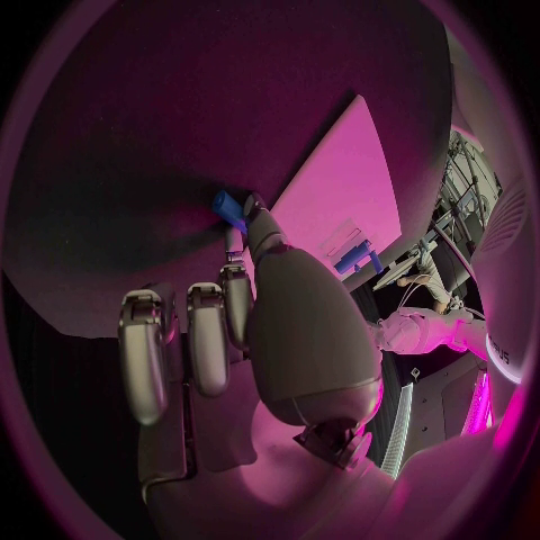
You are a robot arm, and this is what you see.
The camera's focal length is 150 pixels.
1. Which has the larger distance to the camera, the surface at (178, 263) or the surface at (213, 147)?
the surface at (178, 263)
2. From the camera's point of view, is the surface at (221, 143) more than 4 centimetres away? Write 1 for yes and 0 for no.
1
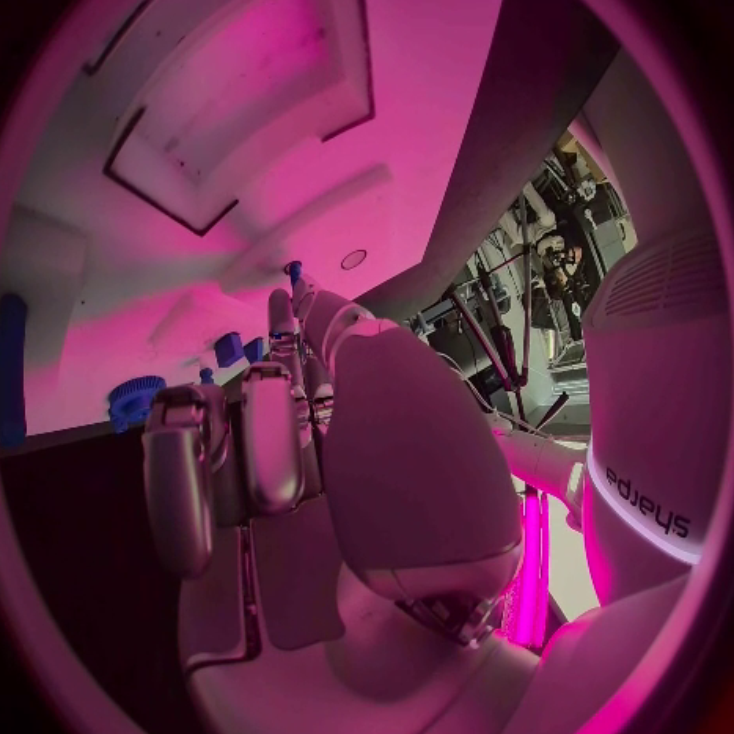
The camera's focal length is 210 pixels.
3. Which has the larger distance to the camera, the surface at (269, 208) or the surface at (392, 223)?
the surface at (392, 223)
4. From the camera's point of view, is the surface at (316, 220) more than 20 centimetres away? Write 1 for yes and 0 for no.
0
